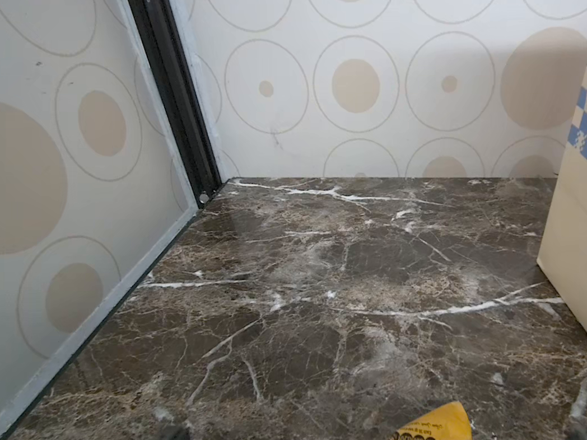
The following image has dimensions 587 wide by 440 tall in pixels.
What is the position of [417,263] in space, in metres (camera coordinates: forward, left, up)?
(0.315, -0.110, -0.036)

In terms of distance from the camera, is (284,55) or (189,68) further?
(189,68)

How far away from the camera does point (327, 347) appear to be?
0.262 m

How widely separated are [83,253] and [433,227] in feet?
1.082

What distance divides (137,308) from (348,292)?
169mm

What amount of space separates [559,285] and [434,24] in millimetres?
292

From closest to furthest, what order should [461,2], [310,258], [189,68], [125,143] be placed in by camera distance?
[310,258], [461,2], [125,143], [189,68]

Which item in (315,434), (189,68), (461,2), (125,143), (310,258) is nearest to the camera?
(315,434)

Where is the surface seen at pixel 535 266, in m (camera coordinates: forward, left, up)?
(0.282, -0.204, -0.037)

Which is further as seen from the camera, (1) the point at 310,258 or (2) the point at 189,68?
(2) the point at 189,68

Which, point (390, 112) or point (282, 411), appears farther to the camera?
point (390, 112)

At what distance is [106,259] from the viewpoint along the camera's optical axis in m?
0.425

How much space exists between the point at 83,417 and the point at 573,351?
313 millimetres

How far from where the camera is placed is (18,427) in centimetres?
26.6

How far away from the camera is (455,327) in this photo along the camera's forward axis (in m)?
0.250

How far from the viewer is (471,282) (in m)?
0.282

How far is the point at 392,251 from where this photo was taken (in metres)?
0.335

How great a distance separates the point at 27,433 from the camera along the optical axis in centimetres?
26.1

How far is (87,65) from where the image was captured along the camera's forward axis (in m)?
0.408

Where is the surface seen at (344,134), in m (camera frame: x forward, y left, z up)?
(0.484, -0.068, 0.103)

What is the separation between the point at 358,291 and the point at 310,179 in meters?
0.210

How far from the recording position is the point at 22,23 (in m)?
0.352

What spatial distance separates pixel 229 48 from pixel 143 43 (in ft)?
0.289
